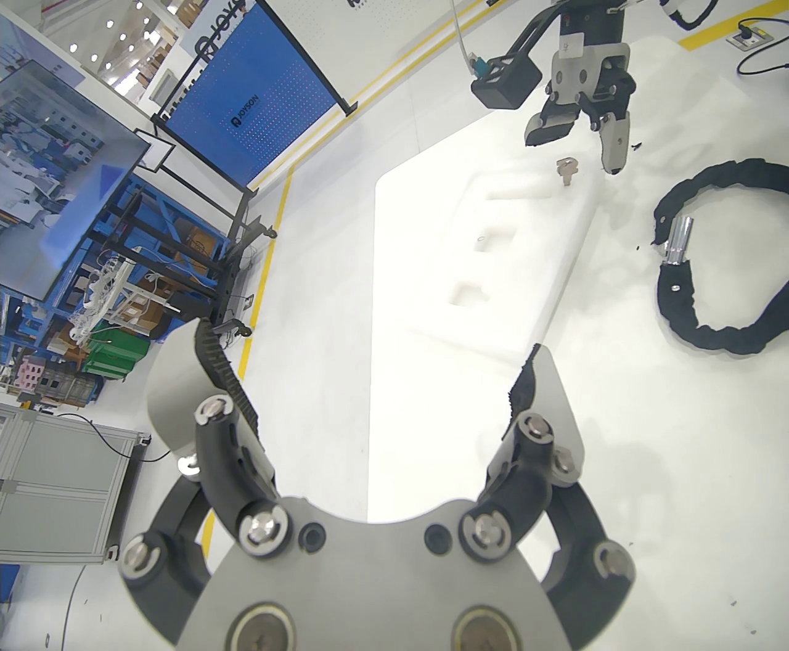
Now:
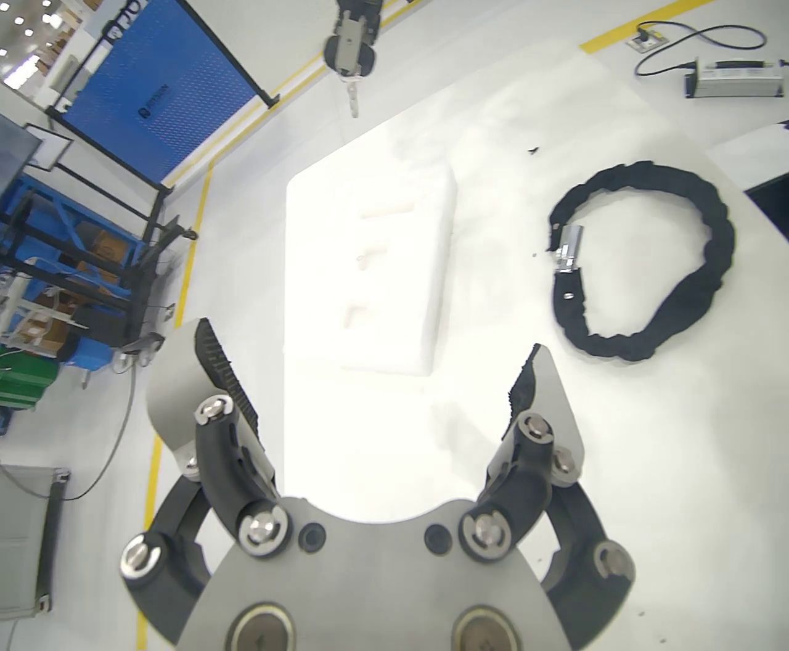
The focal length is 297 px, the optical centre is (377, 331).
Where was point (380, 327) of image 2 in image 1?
[472, 311]
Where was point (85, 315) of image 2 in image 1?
[178, 300]
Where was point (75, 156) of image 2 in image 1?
[176, 159]
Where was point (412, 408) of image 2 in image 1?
[500, 390]
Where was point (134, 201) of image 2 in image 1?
[223, 202]
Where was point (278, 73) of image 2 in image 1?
[357, 82]
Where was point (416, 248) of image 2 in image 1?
[511, 238]
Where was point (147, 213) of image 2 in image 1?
[233, 213]
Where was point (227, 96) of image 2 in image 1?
[310, 105]
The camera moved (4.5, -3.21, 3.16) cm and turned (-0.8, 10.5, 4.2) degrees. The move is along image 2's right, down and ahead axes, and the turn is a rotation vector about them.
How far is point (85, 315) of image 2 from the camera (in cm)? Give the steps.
Match in image 1: (178, 300)
Lens distortion: too large to triangulate
Depth ~ 179.6 cm
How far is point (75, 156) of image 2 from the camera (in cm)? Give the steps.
Match in image 1: (176, 159)
Lens distortion: too large to triangulate
Depth ~ 250.0 cm
